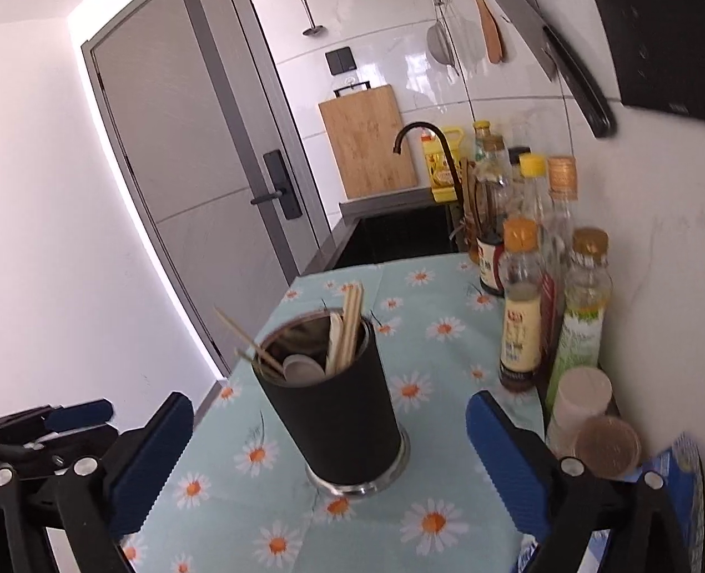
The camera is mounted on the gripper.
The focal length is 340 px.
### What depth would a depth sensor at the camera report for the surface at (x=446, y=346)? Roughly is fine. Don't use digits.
four hundred seventy-six millimetres

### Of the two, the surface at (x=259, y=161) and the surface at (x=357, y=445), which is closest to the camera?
the surface at (x=357, y=445)

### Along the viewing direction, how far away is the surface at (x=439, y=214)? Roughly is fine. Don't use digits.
one thousand ninety millimetres

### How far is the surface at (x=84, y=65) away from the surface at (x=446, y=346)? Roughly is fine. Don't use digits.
one thousand nine hundred eighty-one millimetres

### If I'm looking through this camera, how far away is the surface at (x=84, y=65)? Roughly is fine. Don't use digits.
one thousand twenty-five millimetres

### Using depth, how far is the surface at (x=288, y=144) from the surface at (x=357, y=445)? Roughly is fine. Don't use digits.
one thousand one hundred thirty-eight millimetres

